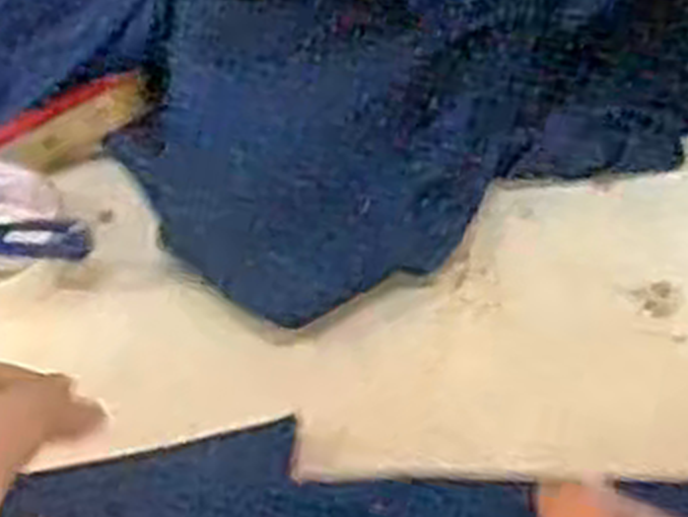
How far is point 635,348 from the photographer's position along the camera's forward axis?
0.567 metres

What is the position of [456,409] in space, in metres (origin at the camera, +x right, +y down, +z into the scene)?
(0.043, 0.059, 0.529)

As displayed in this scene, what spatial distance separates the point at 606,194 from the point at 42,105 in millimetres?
266

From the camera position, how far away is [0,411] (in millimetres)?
346

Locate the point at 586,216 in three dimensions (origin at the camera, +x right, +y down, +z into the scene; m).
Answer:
(0.109, -0.019, 0.617)

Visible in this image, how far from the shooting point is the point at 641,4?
62.9cm

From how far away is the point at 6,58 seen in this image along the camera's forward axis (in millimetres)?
643

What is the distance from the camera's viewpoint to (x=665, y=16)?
63.5cm

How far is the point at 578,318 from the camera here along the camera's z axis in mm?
577

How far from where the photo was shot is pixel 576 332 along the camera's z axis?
57.2 cm

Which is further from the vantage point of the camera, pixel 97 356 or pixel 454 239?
pixel 454 239

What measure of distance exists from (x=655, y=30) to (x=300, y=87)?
171 millimetres

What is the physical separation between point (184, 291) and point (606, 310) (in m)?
0.180

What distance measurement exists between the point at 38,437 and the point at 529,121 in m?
0.328

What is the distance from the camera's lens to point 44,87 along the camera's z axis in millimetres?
637

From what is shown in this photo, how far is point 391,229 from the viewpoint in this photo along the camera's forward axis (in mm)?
591

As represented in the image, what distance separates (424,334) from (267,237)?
3.17 inches

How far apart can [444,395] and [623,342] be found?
3.41 inches

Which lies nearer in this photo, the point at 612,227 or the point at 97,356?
the point at 97,356

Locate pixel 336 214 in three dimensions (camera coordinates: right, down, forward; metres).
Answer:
(-0.004, -0.019, 0.581)
